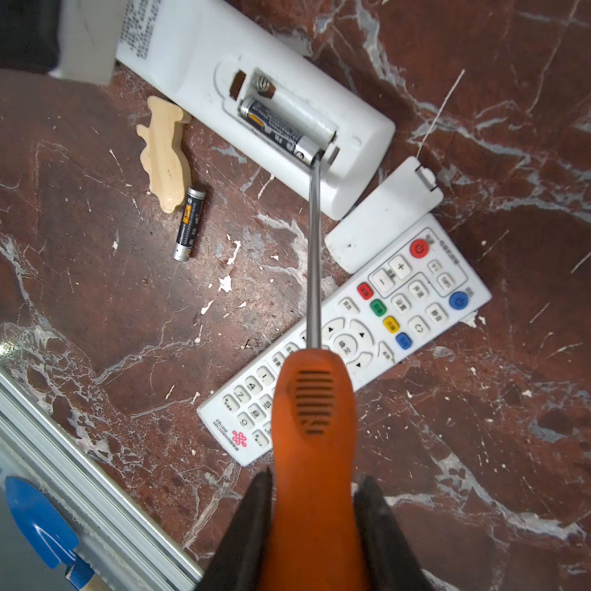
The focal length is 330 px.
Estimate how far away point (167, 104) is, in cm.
18.0
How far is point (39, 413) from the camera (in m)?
0.299
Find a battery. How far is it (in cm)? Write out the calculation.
Pixel: (259, 115)
Edges: (242, 103), (315, 158)
Apparent size = √((315 − 242)² + (158 − 103)²) = 91 px
Real size ≈ 4.4 cm
Distance from the camera = focal length × real size / apparent size = 330 × 4.4 / 91 = 16.0 cm
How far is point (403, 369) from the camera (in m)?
0.197
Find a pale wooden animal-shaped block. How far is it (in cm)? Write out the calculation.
Pixel: (164, 161)
Edges: (140, 154), (184, 154)
Apparent size = 184 − 140 = 44 px
Real size ≈ 2.7 cm
Distance from the camera = focal length × real size / apparent size = 330 × 2.7 / 44 = 20.3 cm
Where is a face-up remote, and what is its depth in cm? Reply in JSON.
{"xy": [417, 288], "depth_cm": 16.4}
